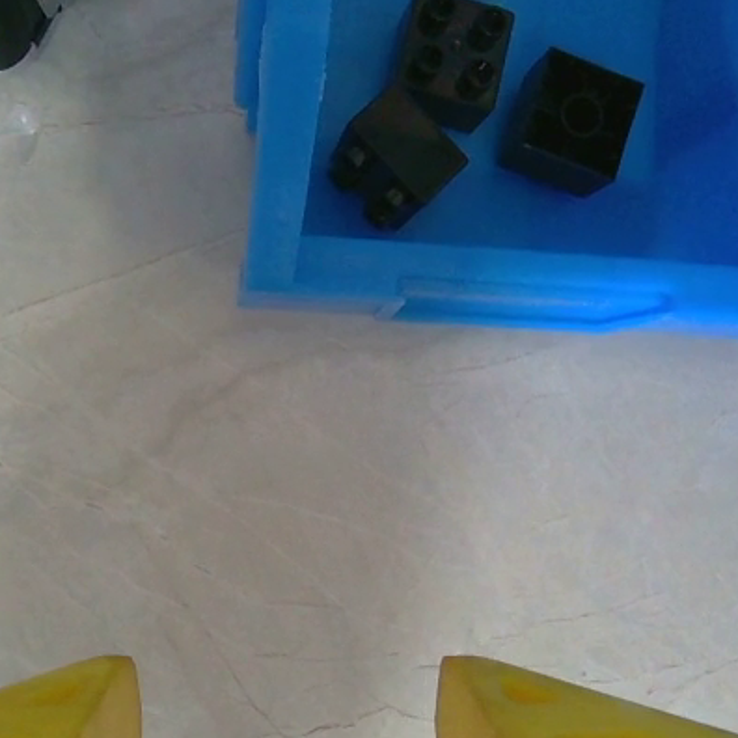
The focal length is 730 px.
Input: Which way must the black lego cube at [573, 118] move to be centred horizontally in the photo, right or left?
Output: left
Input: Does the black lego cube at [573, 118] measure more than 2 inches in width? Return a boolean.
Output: false
